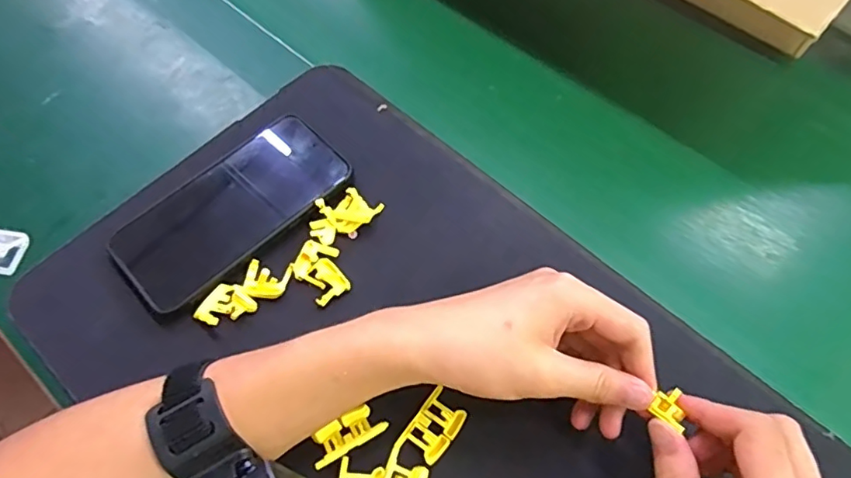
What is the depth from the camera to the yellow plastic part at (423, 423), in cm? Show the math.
Edges: (466, 411), (426, 464)
Actual span across the view ≈ 3.9 cm
Span in the image = √((466 − 426)² + (464 − 411)²) = 66 px
Focal length ≈ 560 px
Depth = focal length × actual span ÷ span in the image = 560 × 3.9 ÷ 66 = 33.1 cm
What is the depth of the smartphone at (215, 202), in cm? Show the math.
Edges: (131, 284), (324, 140)
Actual span across the view ≈ 17.1 cm
Span in the image = √((324 − 131)² + (284 − 140)²) = 241 px
Depth = focal length × actual span ÷ span in the image = 560 × 17.1 ÷ 241 = 39.7 cm
